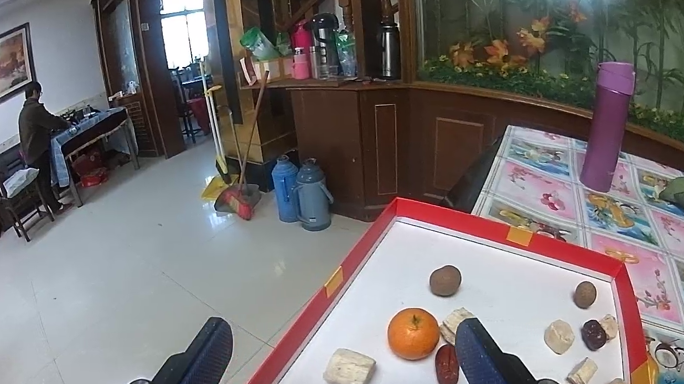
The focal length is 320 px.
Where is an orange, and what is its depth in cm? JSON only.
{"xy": [413, 331], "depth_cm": 19.4}
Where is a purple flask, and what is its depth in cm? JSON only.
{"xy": [602, 158], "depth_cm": 39.0}
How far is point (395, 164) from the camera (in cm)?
161.0
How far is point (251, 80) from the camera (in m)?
1.713
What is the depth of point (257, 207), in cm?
202.6
